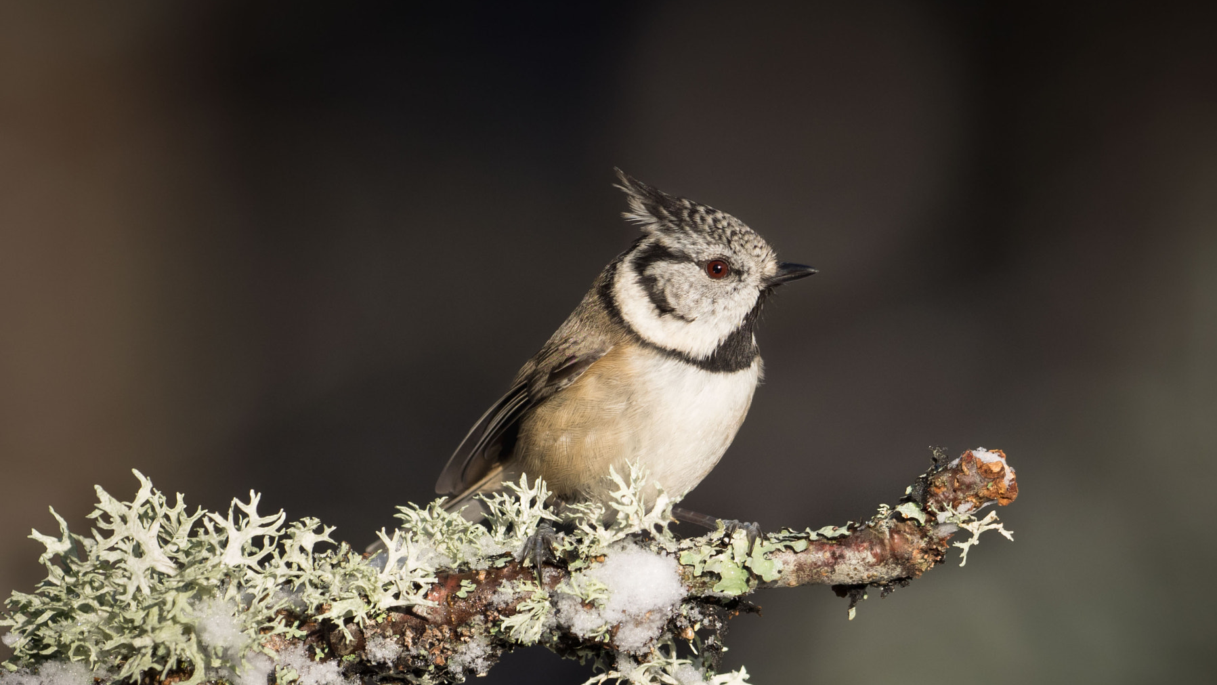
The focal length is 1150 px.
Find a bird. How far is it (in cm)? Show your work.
Location: (636, 364)
Edge pixels: (460, 508), (758, 236)
Size in pixels = √((758 - 460)² + (508 - 236)²) = 403 px
Real size ≈ 8.4 cm
Distance = focal length · real size / size in pixels = 1150 · 8.4 / 403 = 24.0 cm
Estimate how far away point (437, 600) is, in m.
0.14
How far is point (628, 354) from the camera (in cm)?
23.4
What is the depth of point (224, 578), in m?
0.14
